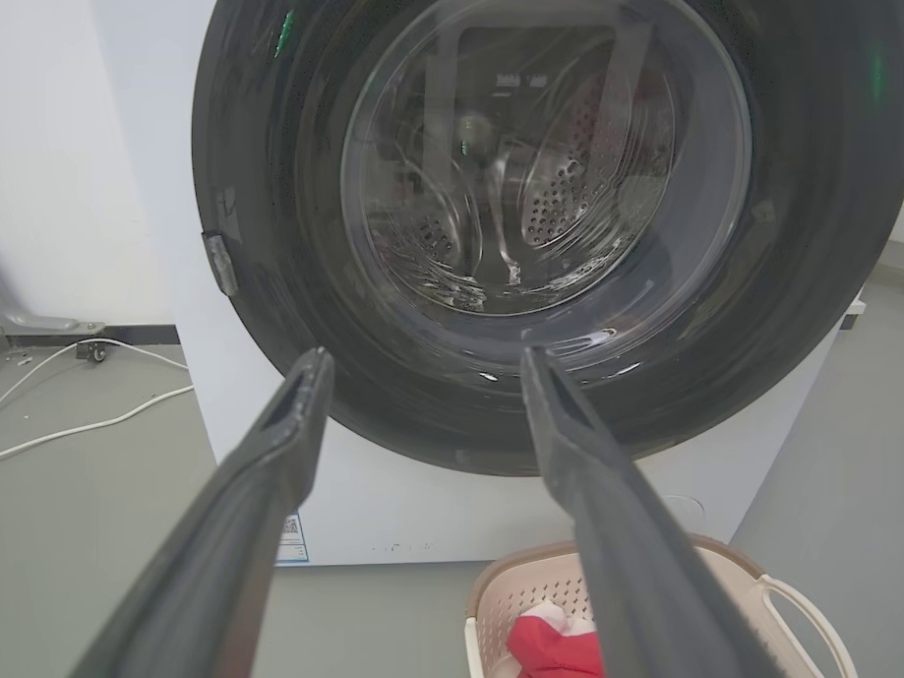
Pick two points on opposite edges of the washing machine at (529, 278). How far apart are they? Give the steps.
Physical span ~ 54.5 cm
Edges: (167, 278), (864, 278)
Span in pixels = 864 - 167 = 697 px
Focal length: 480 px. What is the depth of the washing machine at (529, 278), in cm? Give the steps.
Distance from the camera = focal length * physical span / span in pixels = 480 * 54.5 / 697 = 37.5 cm
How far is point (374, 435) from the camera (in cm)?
44.5
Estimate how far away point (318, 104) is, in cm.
32.4
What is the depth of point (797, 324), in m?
0.376
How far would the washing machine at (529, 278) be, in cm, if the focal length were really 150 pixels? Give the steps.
Distance from the camera = focal length * physical span / span in pixels = 150 * 54.5 / 697 = 11.7 cm
